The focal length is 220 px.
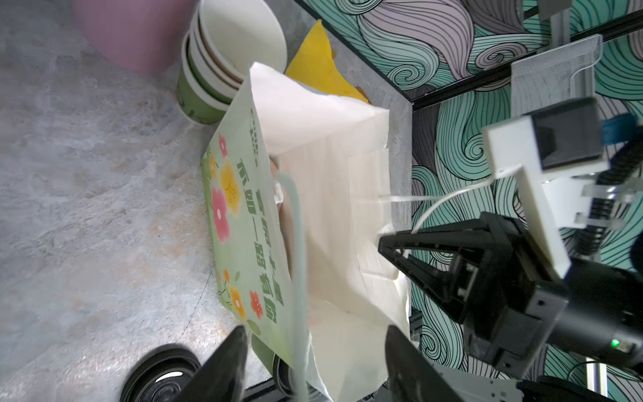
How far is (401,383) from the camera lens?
3.14 inches

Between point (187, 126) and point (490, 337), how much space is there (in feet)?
1.325

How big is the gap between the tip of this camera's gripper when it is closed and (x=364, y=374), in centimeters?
13.4

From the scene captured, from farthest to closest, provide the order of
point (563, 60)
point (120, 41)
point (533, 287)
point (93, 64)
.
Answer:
1. point (563, 60)
2. point (93, 64)
3. point (120, 41)
4. point (533, 287)

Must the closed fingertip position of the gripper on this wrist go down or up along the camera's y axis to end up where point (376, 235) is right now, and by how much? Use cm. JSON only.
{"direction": "up", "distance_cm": 2.3}

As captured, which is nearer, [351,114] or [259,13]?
[351,114]

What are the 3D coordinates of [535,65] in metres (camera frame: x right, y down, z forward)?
(0.560, -0.336, 0.577)

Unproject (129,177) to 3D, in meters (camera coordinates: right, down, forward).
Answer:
(-0.239, -0.033, 0.286)

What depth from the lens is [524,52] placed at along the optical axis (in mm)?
643

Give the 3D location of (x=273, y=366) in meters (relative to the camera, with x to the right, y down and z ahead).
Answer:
(-0.061, 0.209, 0.311)

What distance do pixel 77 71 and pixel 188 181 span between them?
159mm

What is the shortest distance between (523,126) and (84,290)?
0.424 m

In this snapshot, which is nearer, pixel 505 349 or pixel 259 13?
pixel 505 349

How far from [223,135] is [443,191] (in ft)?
2.620

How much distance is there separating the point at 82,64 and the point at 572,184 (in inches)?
18.38

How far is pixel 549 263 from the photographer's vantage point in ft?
0.454

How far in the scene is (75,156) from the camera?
0.838 ft

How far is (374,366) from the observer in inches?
7.73

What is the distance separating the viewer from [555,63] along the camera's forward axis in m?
0.552

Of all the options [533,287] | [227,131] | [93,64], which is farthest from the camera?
[93,64]

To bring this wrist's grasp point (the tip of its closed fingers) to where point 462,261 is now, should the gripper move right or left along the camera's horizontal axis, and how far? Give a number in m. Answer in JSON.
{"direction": "right", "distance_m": 0.110}

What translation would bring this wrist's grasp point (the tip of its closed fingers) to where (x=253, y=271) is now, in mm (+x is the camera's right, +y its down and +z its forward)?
(-53, 0, 91)

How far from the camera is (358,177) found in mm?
227

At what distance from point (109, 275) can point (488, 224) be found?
40.1 centimetres

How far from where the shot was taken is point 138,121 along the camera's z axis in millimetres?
295

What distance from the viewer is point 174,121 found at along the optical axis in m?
0.322

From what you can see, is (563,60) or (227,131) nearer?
(227,131)
